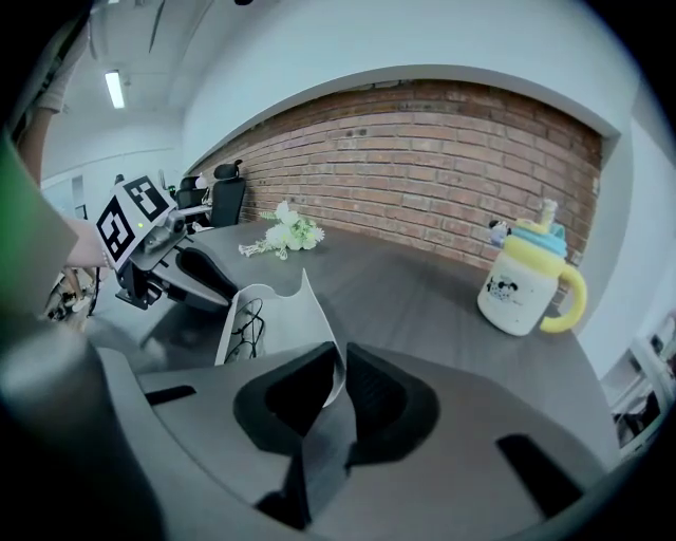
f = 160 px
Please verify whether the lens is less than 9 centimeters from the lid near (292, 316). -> nope
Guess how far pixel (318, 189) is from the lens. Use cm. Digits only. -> 82.3
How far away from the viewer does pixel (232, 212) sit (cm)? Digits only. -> 109.7
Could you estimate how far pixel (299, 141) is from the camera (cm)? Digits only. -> 77.7
